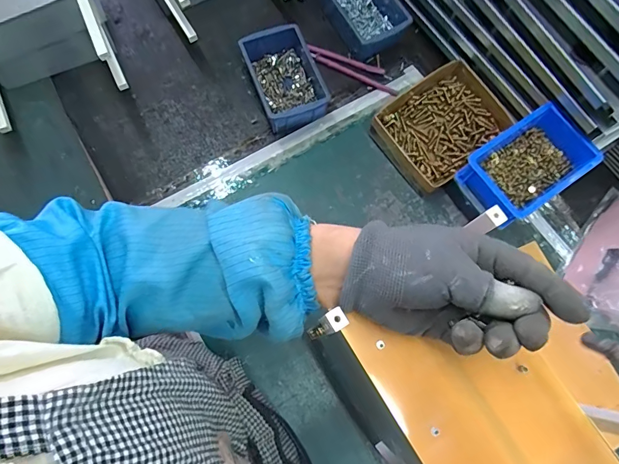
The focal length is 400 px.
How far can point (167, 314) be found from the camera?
0.282 metres

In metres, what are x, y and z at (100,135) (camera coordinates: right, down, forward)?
(-0.315, -0.145, 0.601)

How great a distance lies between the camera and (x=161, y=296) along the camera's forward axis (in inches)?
10.73

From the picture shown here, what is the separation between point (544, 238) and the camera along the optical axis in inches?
22.73

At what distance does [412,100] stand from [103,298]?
50.9 centimetres

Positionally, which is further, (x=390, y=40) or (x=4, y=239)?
(x=390, y=40)

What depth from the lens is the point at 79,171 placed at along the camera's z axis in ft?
1.974

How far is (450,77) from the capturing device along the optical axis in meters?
0.624

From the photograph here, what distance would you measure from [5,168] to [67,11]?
28.3 cm

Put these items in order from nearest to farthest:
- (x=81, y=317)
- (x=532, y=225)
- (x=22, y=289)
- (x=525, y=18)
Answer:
(x=22, y=289) < (x=81, y=317) < (x=525, y=18) < (x=532, y=225)

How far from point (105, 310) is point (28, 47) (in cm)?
51.6

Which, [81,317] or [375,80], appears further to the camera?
[375,80]

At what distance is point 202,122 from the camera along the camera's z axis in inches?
24.05

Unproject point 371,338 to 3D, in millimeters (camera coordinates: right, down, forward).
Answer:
(46, 78, 294)

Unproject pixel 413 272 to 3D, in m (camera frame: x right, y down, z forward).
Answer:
(0.063, 0.025, 0.240)

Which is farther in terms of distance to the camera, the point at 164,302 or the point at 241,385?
the point at 241,385

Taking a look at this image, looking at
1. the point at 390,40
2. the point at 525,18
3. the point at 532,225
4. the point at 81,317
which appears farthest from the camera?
the point at 390,40

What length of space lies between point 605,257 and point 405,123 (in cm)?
33.8

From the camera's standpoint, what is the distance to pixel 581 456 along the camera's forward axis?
0.912 ft

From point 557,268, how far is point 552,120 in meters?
0.204

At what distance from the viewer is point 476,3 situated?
57.8cm

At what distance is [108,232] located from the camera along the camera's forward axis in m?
0.284

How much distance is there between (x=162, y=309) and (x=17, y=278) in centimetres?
8.8
